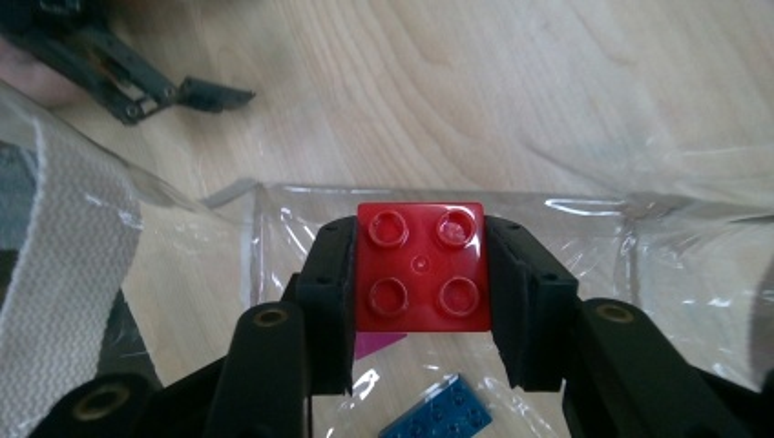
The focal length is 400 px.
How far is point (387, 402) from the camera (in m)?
0.245
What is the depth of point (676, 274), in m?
0.231
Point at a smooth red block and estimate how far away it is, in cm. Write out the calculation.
Location: (420, 274)
Edge pixels: (423, 203), (423, 331)
Size in pixels = 331 − 203 = 128 px
Actual size ≈ 3.2 cm
Depth = focal length × actual size / size in pixels = 400 × 3.2 / 128 = 10.0 cm
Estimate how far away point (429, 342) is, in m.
0.243
